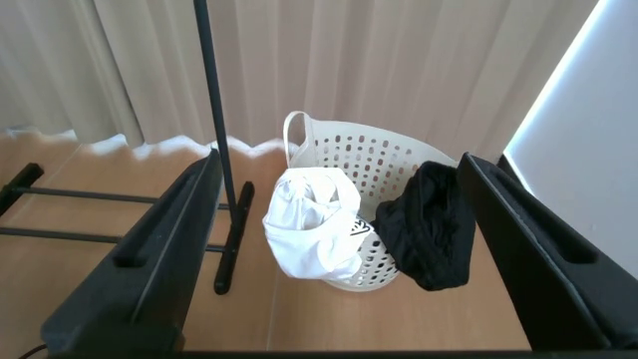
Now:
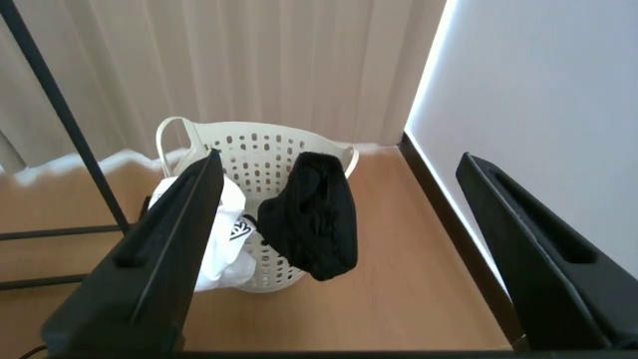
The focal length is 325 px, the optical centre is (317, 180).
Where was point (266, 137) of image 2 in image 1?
[373, 140]
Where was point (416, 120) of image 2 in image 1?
[519, 142]
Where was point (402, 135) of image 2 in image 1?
[498, 156]
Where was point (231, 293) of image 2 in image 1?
[320, 286]
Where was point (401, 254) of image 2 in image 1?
[491, 279]
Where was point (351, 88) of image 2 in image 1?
[455, 102]
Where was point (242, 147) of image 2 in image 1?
[348, 147]
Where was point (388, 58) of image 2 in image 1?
[501, 76]
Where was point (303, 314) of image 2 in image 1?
[388, 320]
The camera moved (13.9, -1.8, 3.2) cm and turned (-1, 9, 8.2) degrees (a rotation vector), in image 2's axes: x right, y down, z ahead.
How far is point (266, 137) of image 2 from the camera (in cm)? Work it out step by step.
Same point in image 1: (373, 140)
Lens distortion: small
Without the rotation = (373, 140) rotated by (1, -9, -8.2) degrees = (315, 131)
Parallax in x = 315 - 266 = 49 px
Pixels from centre = 315 - 317 = -2 px
Depth = (focal length * move right - pixels from centre * move ahead) / parallax = (325 * 13.9 - (-2) * 3.2) / 49 = (4517.5 - (-6.4)) / 49 = 4523.9 / 49 = 92.3 cm
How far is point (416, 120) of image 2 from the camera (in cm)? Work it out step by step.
Same point in image 1: (519, 142)
Lens distortion: small
Without the rotation = (519, 142) rotated by (1, -9, -8.2) degrees = (448, 117)
Parallax in x = 448 - 416 = 32 px
Pixels from centre = 448 - 317 = 131 px
Depth = (focal length * move right - pixels from centre * move ahead) / parallax = (325 * 13.9 - 131 * 3.2) / 32 = (4517.5 - 419.2) / 32 = 4098.3 / 32 = 128.1 cm
